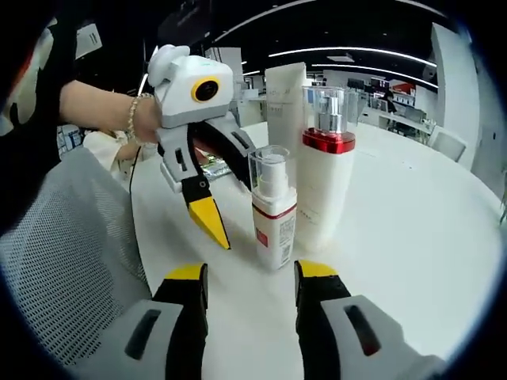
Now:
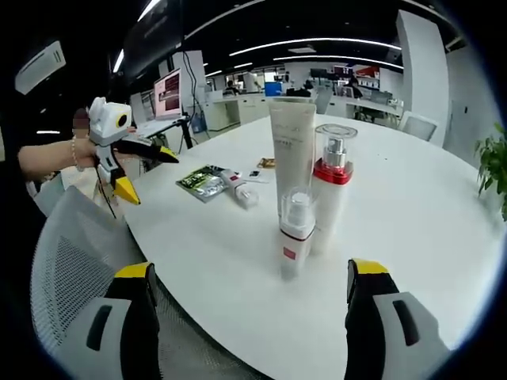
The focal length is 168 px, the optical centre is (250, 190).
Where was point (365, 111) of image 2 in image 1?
[398, 127]
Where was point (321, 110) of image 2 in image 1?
[352, 117]
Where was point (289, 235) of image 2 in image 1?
[259, 210]
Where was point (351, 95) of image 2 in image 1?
[385, 109]
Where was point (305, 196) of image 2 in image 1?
[279, 156]
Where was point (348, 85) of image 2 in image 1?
[383, 99]
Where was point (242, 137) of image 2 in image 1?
[264, 130]
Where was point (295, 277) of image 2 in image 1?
[273, 272]
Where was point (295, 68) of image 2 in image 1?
[332, 76]
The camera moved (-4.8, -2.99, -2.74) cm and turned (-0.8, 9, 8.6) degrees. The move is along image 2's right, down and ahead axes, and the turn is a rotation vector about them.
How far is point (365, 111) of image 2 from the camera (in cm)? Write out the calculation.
Same point in image 1: (398, 127)
Lens distortion: too large to triangulate
Depth by eye ≈ 241.0 cm
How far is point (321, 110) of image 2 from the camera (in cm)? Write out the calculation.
Same point in image 1: (352, 117)
Lens distortion: too large to triangulate
Depth by eye ≈ 176.4 cm
